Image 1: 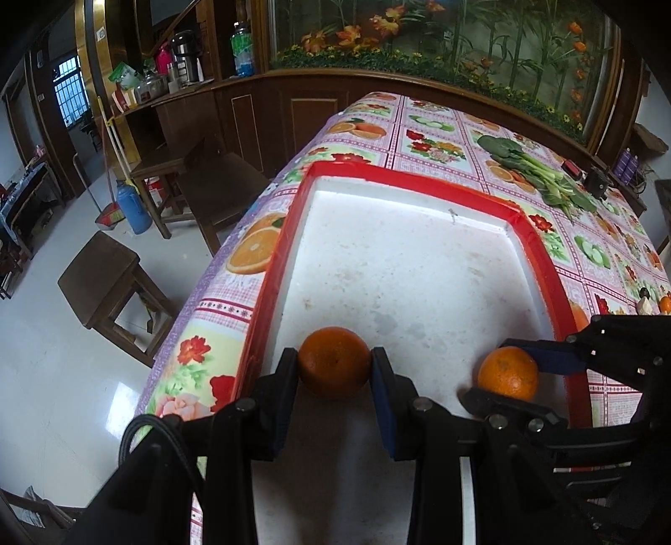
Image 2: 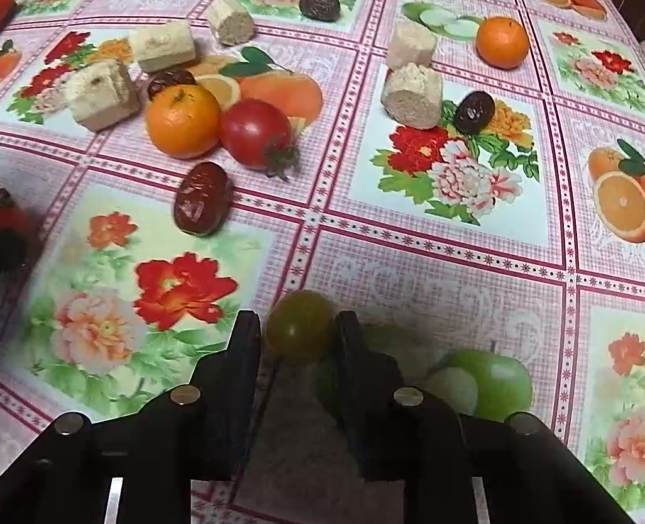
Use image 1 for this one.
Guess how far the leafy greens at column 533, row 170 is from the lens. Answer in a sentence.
Measured from the camera, the leafy greens at column 533, row 170 is 11.1 inches away.
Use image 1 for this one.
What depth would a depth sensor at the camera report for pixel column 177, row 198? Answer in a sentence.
The distance between the lens and pixel column 177, row 198 is 49.5 inches.
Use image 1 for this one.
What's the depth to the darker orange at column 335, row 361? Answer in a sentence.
The distance between the lens and the darker orange at column 335, row 361 is 4.1 inches.
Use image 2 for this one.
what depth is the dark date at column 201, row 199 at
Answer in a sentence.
The dark date at column 201, row 199 is at a depth of 5.6 inches.
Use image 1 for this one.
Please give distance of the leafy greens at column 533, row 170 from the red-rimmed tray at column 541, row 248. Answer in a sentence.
The real-world distance between the leafy greens at column 533, row 170 and the red-rimmed tray at column 541, row 248 is approximately 9.4 inches.
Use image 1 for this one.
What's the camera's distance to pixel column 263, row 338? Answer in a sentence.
Seen from the camera, pixel column 263, row 338 lies at a depth of 4.8 inches.
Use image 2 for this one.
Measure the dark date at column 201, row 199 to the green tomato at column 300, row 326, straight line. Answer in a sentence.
Going straight from the dark date at column 201, row 199 to the green tomato at column 300, row 326 covers 2.5 inches.
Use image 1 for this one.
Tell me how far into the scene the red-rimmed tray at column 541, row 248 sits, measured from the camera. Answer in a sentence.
Along the camera's viewing axis, the red-rimmed tray at column 541, row 248 is 6.4 inches out.
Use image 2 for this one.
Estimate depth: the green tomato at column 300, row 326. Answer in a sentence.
The camera is separated from the green tomato at column 300, row 326 by 4.9 inches.
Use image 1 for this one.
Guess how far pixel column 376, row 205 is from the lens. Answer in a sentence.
From the lens, pixel column 376, row 205 is about 8.2 inches away.
